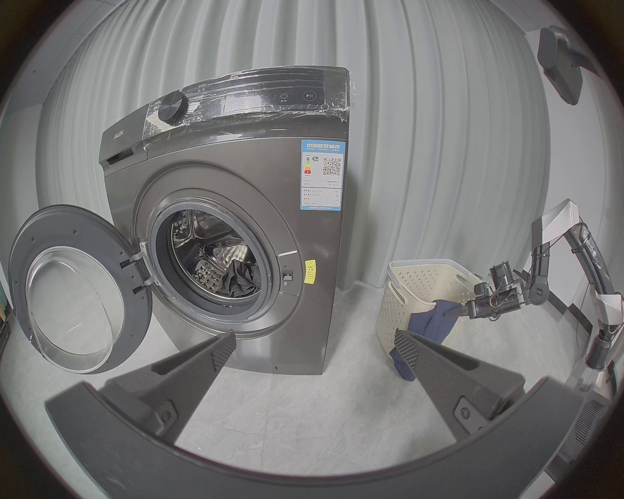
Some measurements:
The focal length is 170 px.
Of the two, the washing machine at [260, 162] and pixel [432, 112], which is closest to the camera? The washing machine at [260, 162]
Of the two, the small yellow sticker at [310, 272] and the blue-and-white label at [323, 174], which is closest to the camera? The blue-and-white label
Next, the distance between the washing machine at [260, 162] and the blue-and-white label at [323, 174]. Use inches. 3.9 inches
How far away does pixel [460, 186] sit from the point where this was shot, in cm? 72.5 centimeters
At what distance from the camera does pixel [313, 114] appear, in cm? 19.9 centimeters
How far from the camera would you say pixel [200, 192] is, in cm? 26.6 centimeters
